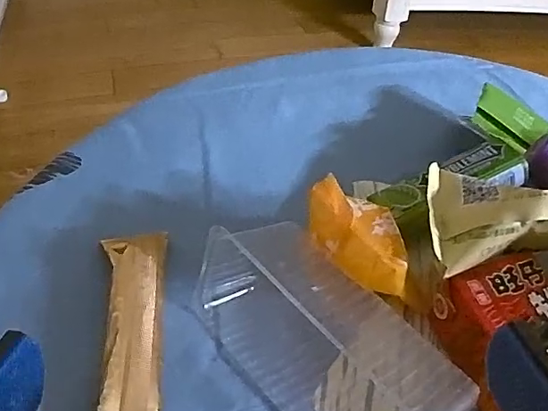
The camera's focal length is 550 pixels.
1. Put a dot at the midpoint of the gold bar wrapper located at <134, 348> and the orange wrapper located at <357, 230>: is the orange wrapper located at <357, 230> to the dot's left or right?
right
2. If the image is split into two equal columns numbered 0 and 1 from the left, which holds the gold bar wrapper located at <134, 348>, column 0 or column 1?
column 0
